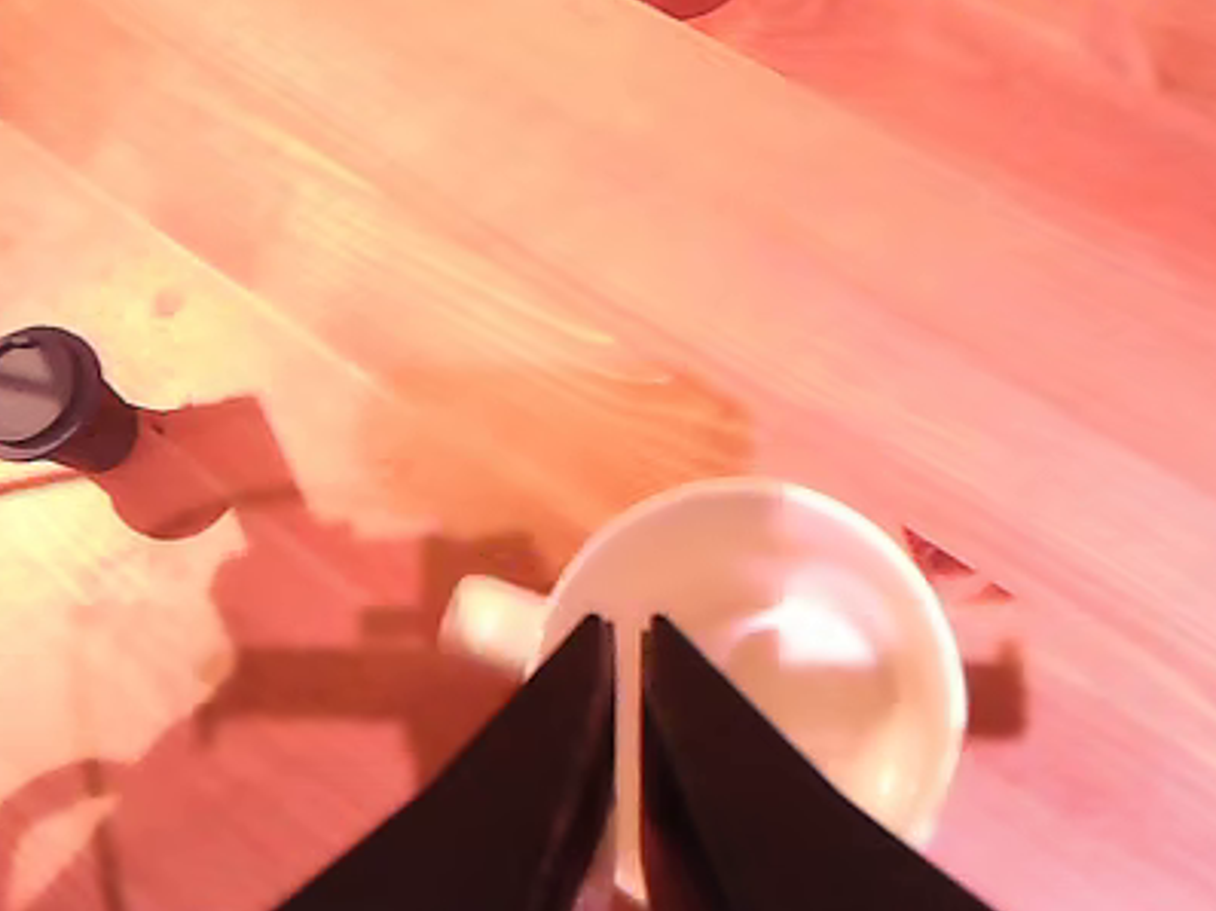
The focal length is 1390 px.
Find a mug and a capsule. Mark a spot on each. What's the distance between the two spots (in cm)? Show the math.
Mug: pixel (783, 671), depth ≈ 28.8 cm
Capsule: pixel (50, 402), depth ≈ 35.5 cm
Offset across the image ≈ 18.6 cm
Depth offset = 35.5 - 28.8 = 6.7 cm
Total distance = √(offset across the image² + depth offset²) = √(18.6² + 6.7²) = 19.8 cm
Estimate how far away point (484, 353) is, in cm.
38.6
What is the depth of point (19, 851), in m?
0.357
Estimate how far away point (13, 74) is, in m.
0.448
